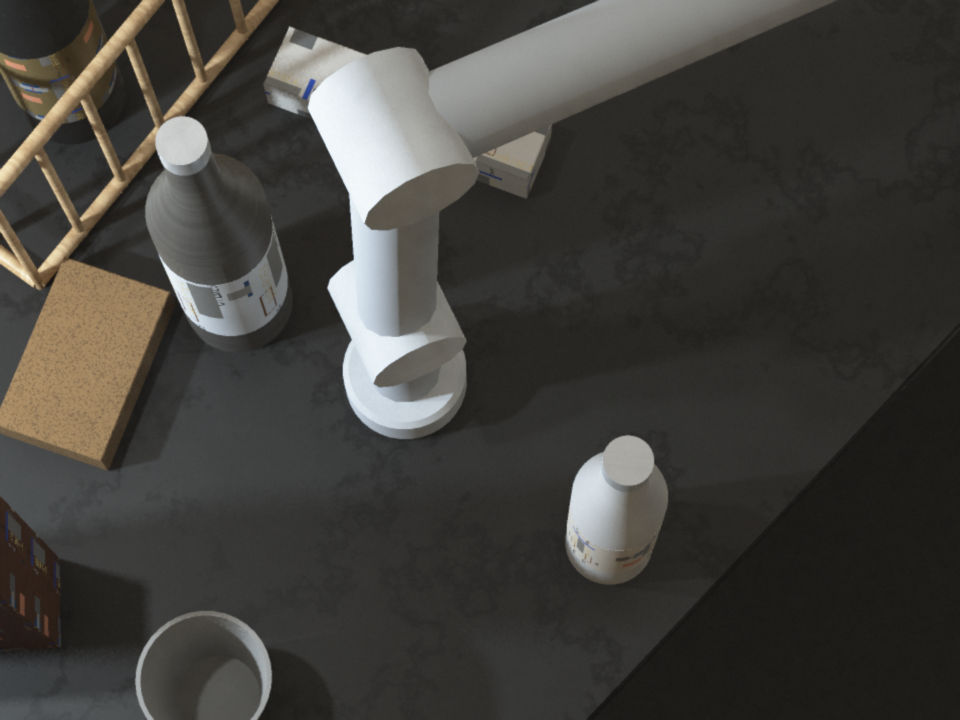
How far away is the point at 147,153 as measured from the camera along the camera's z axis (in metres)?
1.603

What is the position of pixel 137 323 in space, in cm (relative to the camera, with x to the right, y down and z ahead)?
(-23.6, -2.5, 154.9)

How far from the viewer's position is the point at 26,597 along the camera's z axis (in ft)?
4.624

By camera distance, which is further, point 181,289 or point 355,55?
point 355,55

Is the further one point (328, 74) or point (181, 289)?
point (328, 74)

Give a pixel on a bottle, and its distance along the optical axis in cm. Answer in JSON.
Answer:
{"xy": [217, 241], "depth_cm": 137.9}

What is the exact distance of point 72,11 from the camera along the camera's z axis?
1.450 m

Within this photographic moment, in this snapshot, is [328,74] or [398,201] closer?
[398,201]

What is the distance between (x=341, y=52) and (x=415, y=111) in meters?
0.490

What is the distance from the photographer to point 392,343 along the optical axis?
138.1 centimetres

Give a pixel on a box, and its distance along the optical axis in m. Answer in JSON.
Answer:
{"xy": [85, 363], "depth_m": 1.541}

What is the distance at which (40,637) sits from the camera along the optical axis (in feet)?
4.834

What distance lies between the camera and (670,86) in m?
1.627

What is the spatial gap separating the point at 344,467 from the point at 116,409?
0.160m

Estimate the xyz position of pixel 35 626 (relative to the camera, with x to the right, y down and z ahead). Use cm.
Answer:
(-28.3, 17.0, 143.4)

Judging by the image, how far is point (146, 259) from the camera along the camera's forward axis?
1.593 meters

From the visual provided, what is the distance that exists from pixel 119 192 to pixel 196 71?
10.2cm

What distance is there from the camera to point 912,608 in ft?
7.351

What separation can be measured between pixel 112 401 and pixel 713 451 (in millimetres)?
413
